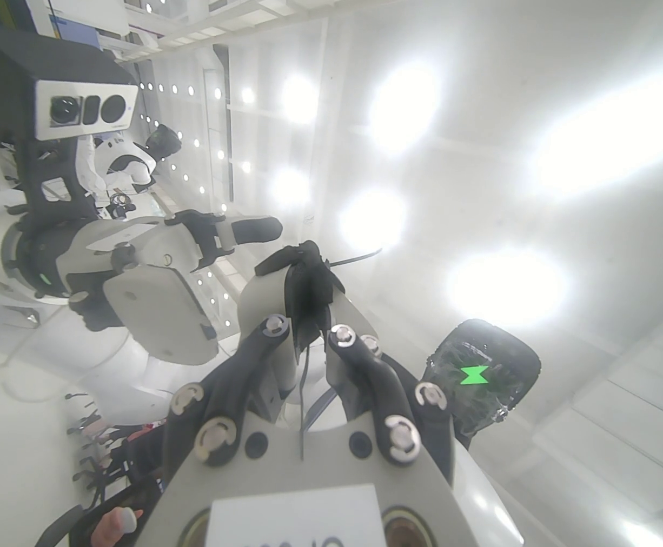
Guess how far point (x=416, y=64) is from the lens.
a: 20 ft
b: 4 ft
c: 9 ft
c: 9 ft
Estimate the true distance between point (x=39, y=44) and point (x=416, y=64).
a: 12 ft
b: 19 ft
a: 12 ft
quick q: point (x=448, y=168) farther from cam than point (x=170, y=430)?
a: No
b: Yes
b: Yes
Of point (x=399, y=111) and point (x=69, y=218), which has the smaller depth?
a: point (x=399, y=111)
b: point (x=69, y=218)
b: point (x=69, y=218)
What depth would a depth sensor at the camera report for point (x=207, y=144)?
a: 19 ft
b: 34 ft
c: 59 ft
a: 19 ft
